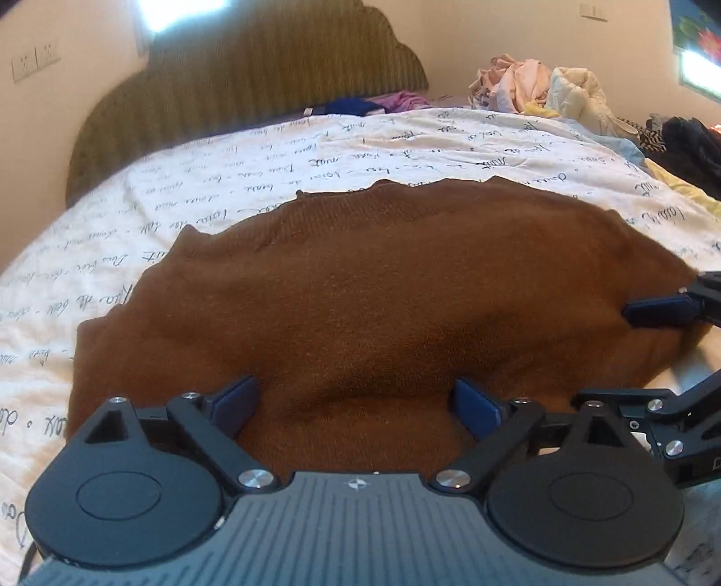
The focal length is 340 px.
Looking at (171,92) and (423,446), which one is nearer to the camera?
(423,446)

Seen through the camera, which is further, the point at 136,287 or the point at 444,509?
the point at 136,287

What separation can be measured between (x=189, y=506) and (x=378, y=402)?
0.340 feet

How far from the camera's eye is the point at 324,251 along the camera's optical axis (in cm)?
22.2

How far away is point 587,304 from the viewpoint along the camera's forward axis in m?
0.17

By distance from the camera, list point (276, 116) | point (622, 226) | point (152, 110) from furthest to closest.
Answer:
point (276, 116) → point (152, 110) → point (622, 226)

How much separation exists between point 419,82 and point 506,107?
4.682ft

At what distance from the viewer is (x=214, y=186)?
406 millimetres

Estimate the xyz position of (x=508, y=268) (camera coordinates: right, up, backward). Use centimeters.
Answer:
(9.2, 2.1, -18.6)

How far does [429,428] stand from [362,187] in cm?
29.0

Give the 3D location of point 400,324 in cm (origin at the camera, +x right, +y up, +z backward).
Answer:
(2.2, -1.0, -16.2)

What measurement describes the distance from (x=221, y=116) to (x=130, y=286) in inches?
41.78

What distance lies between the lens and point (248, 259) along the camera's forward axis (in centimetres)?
22.6

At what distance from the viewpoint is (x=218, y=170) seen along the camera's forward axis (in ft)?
1.48

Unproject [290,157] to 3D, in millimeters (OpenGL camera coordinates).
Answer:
(-96, 221, -468)

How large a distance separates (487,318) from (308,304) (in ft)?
0.31

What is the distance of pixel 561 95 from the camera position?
0.62m

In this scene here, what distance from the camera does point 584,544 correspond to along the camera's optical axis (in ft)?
0.12

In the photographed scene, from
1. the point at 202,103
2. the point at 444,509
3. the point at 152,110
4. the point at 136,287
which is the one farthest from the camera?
the point at 202,103

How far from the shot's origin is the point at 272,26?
38.13 inches

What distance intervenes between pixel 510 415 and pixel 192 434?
92mm

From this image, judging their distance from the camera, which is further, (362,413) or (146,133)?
(146,133)

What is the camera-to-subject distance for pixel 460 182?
313 millimetres
